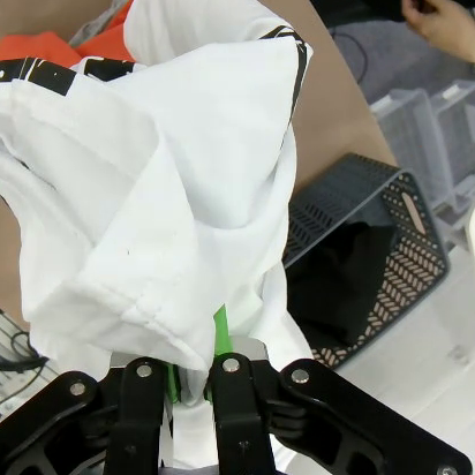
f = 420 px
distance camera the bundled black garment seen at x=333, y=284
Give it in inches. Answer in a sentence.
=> The bundled black garment seen at x=333, y=284 sits 18.8 in from the camera.
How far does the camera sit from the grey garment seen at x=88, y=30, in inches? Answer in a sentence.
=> In camera coordinates, the grey garment seen at x=88, y=30 has a depth of 16.8 in.
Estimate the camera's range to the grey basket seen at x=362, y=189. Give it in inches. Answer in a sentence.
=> From the viewpoint of this photo, the grey basket seen at x=362, y=189 is 19.5 in away.
